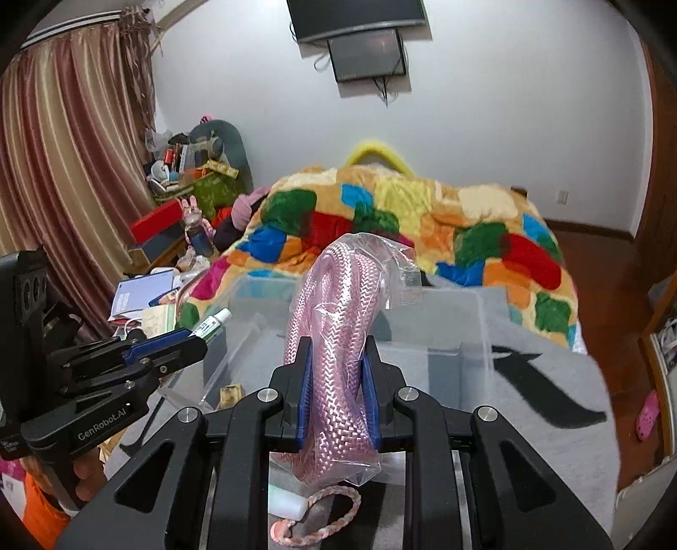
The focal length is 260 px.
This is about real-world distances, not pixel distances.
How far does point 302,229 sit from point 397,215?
0.270m

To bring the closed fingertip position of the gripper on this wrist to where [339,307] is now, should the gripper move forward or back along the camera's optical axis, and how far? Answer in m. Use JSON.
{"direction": "back", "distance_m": 0.025}

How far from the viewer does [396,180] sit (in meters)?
0.732

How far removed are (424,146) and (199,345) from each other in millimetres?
1576

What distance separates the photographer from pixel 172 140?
1.489 m

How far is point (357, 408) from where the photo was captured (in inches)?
3.57

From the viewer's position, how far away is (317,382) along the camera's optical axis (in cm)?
9.4

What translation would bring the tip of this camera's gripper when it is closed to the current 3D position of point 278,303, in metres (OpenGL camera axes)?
(-0.060, 0.012, -0.155)

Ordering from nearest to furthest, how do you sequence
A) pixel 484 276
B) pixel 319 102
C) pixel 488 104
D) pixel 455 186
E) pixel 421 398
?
pixel 421 398 < pixel 484 276 < pixel 488 104 < pixel 319 102 < pixel 455 186

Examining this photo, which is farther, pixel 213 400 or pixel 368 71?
pixel 368 71

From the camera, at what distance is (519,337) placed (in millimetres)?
269

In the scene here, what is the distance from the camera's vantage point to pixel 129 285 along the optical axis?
2.418 feet

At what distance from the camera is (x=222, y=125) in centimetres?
144.3

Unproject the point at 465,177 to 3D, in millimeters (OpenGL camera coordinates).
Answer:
(822, 639, -1374)

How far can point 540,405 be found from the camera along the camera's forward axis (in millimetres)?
163

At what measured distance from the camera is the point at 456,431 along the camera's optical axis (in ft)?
0.203

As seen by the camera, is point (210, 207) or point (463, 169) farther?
point (210, 207)

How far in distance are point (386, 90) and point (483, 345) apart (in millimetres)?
1512

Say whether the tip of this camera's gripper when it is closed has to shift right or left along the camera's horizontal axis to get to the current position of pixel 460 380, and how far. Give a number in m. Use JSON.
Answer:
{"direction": "right", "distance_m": 0.120}

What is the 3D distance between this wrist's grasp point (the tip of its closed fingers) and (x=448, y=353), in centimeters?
16.7

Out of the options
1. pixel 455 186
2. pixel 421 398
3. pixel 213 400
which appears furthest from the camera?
pixel 455 186

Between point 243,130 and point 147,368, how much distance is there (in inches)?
72.54

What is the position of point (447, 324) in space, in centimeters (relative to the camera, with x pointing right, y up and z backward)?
(10.9, -4.1, -22.9)

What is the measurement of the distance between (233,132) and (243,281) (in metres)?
1.647

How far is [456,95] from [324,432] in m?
1.615

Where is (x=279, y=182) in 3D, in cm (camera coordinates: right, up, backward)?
(-16.9, 31.6, -78.4)
